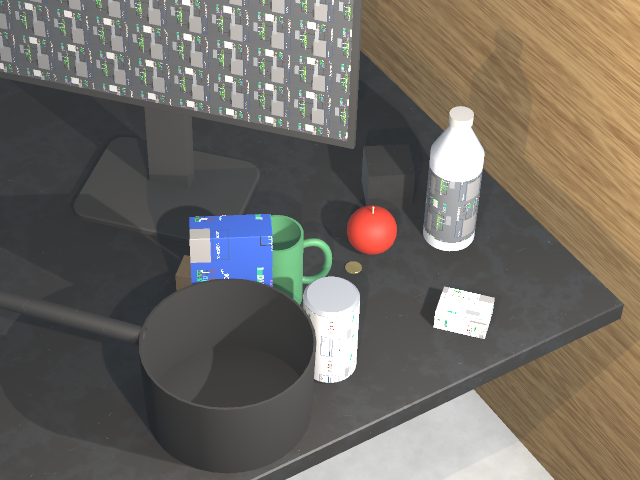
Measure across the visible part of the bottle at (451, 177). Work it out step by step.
True size ≈ 6.7 cm
Opposite edges: (428, 175), (480, 181)
Size in pixels = √((480 − 428)² + (181 − 175)²) = 52 px
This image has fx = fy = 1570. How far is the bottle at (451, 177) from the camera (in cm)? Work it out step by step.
Depth = focal length × true size ÷ size in pixels = 1570 × 6.7 ÷ 52 = 202.3 cm
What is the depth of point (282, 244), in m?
1.957
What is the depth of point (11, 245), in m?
2.036
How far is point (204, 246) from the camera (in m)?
1.801
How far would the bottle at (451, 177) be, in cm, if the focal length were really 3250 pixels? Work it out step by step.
Depth = focal length × true size ÷ size in pixels = 3250 × 6.7 ÷ 52 = 418.8 cm
